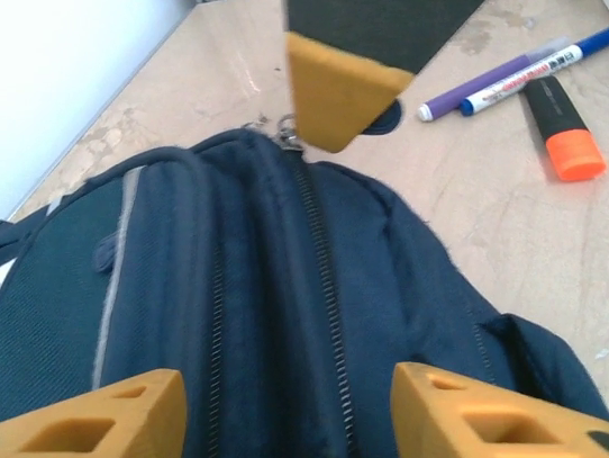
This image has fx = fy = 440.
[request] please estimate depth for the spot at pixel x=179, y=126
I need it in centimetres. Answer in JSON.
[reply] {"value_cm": 49.7}
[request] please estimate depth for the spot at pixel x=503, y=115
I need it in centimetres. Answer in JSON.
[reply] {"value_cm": 35.5}
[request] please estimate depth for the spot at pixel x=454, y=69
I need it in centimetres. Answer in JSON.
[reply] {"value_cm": 41.0}
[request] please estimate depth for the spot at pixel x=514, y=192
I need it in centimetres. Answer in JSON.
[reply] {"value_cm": 30.7}
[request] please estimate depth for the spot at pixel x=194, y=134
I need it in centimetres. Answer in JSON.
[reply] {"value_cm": 47.7}
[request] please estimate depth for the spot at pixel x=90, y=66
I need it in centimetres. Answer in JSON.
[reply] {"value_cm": 63.3}
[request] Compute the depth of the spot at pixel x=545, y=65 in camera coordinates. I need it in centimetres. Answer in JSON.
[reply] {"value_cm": 35.9}
